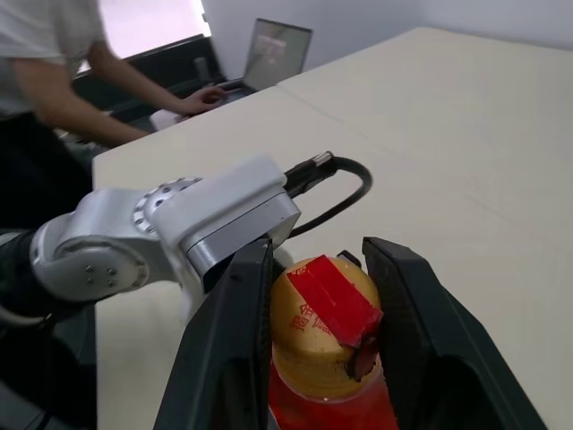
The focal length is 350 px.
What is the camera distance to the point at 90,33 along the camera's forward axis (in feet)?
2.97

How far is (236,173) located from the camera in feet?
0.40

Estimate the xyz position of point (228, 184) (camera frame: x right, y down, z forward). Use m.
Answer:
(-0.019, -0.011, 0.120)

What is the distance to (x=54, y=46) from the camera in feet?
2.71

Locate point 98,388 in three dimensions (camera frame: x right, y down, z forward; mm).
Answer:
(-157, 145, 296)

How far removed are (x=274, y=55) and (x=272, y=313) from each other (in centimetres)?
107.4

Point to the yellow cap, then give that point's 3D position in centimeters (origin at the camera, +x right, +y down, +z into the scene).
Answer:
(326, 313), at (1.0, 2.3, 8.1)

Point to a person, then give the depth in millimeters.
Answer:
[55,81], 837 millimeters

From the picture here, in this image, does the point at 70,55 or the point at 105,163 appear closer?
the point at 105,163

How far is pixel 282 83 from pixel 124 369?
1.920 ft

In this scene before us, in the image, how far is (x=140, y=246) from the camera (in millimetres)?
198

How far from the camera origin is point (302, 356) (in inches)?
3.13

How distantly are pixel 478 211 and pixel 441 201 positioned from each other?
3.6 cm

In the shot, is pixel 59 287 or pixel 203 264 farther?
pixel 59 287

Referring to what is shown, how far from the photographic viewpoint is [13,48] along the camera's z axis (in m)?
0.78

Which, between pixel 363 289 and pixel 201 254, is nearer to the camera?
pixel 363 289

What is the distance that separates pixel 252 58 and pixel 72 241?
1.08 meters

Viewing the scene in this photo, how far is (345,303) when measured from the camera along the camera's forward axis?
3.24 inches

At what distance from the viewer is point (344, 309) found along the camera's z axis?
0.08 metres
